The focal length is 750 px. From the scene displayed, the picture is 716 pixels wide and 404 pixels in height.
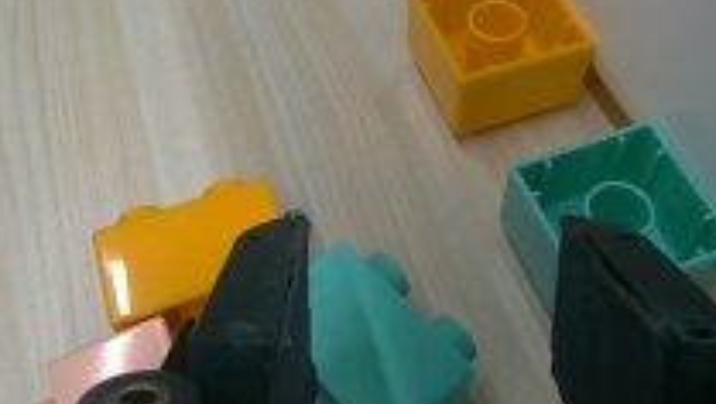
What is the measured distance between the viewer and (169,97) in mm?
186

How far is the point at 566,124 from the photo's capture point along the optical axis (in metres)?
0.17

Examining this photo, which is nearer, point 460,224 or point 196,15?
point 460,224

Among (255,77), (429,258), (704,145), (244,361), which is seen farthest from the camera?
(255,77)

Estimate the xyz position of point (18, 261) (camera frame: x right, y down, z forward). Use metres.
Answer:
(-0.073, 0.013, 0.162)

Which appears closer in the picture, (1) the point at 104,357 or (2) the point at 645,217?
(1) the point at 104,357

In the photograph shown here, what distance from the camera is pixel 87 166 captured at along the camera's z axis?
0.17 metres

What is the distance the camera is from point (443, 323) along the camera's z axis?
0.12 meters

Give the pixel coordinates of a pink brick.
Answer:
[94,361]

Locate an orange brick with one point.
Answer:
(179, 248)

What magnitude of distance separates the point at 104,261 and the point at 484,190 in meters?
0.08

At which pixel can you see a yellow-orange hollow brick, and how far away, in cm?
(501, 39), 16.4 cm

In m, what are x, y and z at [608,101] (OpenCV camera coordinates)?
(0.059, -0.024, 0.174)

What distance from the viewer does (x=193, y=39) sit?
19.7 cm

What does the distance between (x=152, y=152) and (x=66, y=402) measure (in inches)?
3.08

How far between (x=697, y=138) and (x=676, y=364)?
0.08 meters

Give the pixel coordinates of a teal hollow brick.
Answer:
(618, 207)

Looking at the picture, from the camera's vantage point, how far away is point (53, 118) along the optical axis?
0.603ft

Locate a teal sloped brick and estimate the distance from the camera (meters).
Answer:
[388, 361], 0.114 meters

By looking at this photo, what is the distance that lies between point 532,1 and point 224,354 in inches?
5.14

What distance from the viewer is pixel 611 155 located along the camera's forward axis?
5.80 inches

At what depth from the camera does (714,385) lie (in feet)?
0.23
